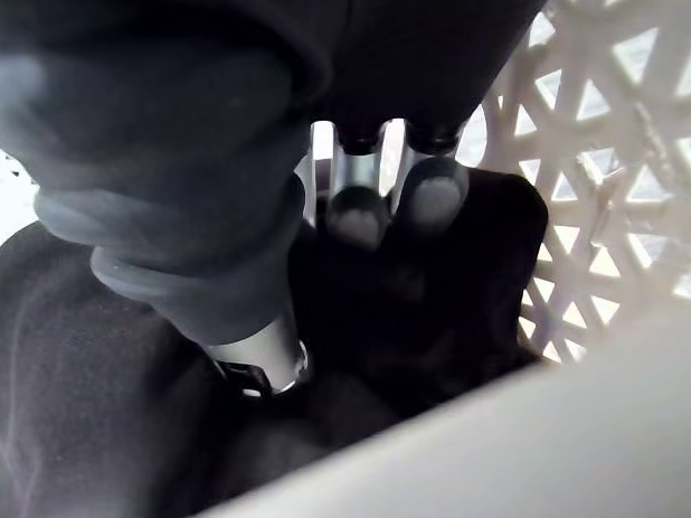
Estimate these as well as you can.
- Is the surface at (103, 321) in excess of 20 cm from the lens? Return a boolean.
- false
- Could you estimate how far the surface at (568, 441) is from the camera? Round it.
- roughly 7 cm
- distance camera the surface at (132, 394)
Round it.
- roughly 7 cm
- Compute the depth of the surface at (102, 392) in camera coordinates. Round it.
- roughly 8 cm
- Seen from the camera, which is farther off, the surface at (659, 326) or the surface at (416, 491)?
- the surface at (659, 326)
